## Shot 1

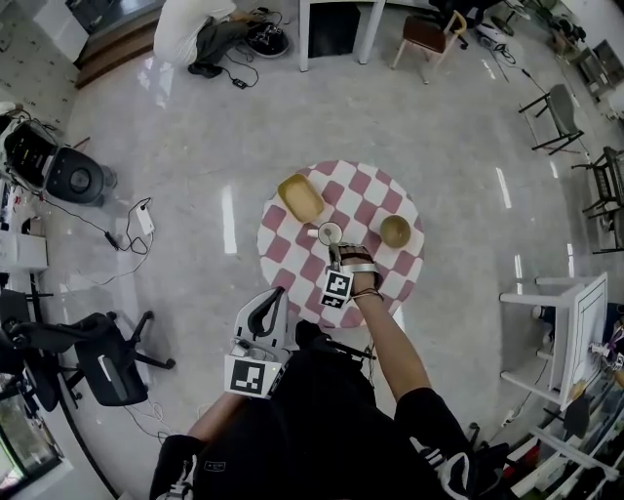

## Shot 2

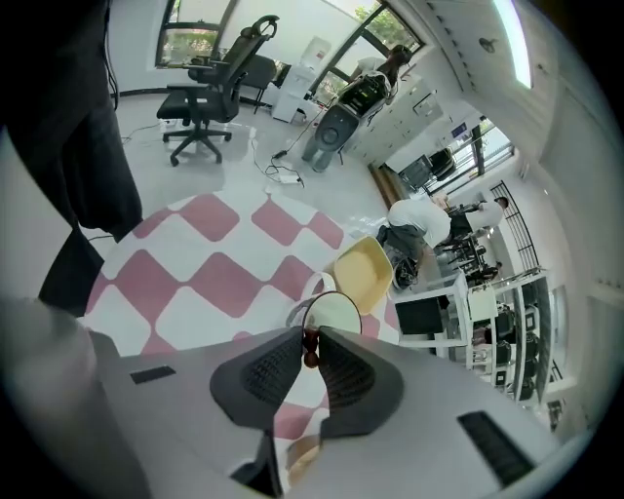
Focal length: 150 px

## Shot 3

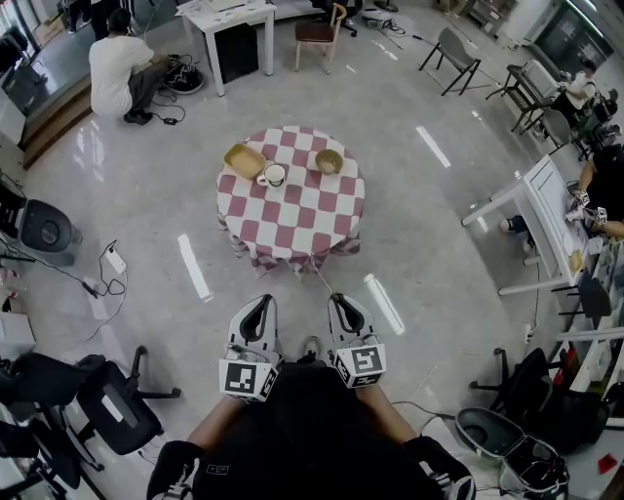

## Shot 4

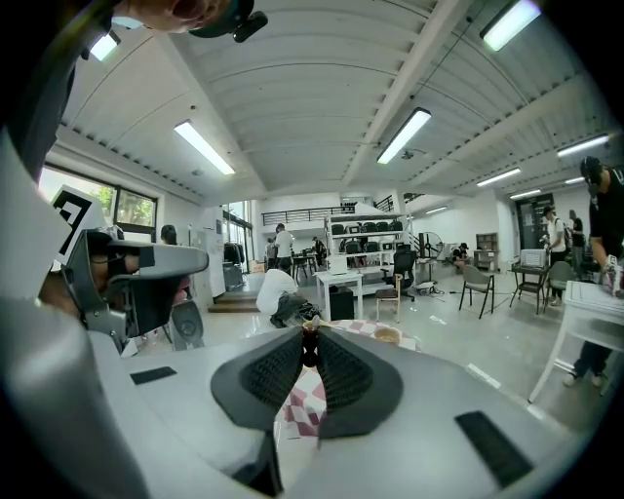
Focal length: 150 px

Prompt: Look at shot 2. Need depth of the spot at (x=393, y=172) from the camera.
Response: 2.93 m

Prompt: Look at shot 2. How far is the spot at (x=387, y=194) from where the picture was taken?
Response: 2.40 m

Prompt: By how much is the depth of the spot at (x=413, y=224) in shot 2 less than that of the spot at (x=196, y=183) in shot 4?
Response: 1.28 m

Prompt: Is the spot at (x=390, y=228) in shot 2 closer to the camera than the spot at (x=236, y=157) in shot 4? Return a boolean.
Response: true

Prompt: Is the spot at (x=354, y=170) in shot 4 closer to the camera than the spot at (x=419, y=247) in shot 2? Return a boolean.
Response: false

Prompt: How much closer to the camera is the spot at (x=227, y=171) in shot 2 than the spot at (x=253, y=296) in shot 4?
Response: 2.18 m

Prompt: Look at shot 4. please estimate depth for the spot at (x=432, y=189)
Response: 3.49 m

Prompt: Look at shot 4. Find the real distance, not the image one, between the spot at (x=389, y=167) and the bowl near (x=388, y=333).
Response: 3.49 m

